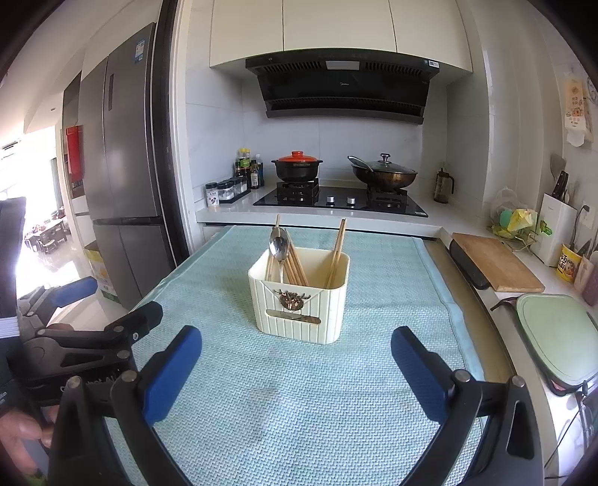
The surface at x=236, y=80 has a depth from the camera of 106 cm.
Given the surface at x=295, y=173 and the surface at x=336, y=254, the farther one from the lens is the surface at x=295, y=173.
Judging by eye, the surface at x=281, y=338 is 42 cm from the camera.
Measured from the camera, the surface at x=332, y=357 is 36 cm away.
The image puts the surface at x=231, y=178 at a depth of 115 cm.
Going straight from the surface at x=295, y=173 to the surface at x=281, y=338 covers 83 cm.
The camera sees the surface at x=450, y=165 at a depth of 102 cm.
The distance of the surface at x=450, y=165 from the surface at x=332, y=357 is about 127 cm.
